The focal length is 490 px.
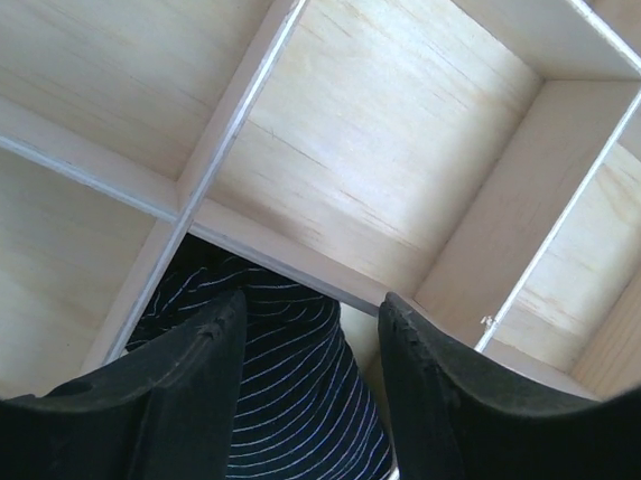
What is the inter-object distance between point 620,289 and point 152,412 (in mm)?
252

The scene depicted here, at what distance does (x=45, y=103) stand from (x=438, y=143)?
5.47 inches

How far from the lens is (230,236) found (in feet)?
0.453

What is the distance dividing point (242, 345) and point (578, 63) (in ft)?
0.482

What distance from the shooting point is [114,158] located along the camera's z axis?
0.150 meters

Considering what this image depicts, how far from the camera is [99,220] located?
16.3cm

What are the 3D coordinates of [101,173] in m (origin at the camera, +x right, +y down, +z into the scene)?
(-0.058, -0.017, 0.127)

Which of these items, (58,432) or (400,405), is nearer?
(58,432)

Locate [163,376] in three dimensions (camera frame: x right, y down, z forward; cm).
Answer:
(-2.6, 2.3, 8.0)

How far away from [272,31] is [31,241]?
0.105 meters

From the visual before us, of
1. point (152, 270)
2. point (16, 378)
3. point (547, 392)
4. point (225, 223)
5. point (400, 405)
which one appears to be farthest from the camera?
point (16, 378)

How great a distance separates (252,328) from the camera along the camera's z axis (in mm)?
151

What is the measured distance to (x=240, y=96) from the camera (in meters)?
0.131

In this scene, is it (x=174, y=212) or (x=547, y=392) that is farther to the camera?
(x=174, y=212)

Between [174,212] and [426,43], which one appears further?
[426,43]

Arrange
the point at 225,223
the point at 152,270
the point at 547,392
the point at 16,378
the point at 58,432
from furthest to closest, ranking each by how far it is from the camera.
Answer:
the point at 16,378
the point at 225,223
the point at 152,270
the point at 547,392
the point at 58,432

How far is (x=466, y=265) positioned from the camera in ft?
0.626

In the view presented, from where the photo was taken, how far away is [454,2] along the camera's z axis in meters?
0.175

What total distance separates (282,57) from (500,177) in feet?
0.321

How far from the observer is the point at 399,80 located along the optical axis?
179mm

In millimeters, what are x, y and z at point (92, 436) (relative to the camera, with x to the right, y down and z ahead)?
(-23, 20, 48)

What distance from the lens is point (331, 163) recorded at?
0.182 meters

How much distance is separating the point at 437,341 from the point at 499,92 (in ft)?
0.425
